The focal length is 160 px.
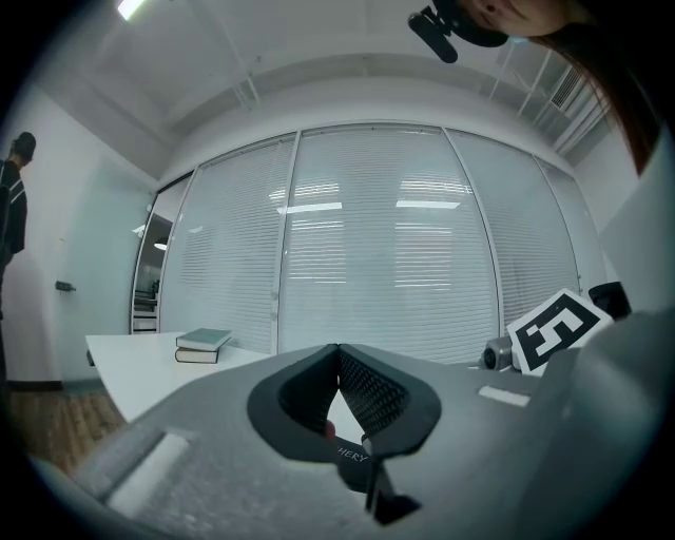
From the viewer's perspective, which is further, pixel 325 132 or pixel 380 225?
pixel 325 132

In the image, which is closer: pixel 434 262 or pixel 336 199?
pixel 434 262

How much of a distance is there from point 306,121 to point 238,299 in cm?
145.6

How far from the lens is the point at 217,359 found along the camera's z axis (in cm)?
51.1

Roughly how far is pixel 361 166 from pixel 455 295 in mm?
892

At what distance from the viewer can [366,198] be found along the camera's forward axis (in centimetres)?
81.5

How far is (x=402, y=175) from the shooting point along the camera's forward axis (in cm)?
82.6

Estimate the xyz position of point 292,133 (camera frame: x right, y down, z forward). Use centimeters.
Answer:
(-35.9, -107.1, 101.6)

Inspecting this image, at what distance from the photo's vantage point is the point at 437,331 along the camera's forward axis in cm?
62.2

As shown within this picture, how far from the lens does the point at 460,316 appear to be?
2.039ft

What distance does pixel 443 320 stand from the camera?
631 millimetres

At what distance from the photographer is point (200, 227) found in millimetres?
947

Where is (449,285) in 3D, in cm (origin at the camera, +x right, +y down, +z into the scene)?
(53.2, 8.3, 66.3)

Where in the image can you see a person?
[12, 200]

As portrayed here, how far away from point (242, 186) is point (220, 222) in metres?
0.30

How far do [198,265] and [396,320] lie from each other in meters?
1.24

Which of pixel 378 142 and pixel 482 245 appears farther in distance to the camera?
pixel 378 142

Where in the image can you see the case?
[353, 456]

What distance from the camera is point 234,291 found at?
2.597ft
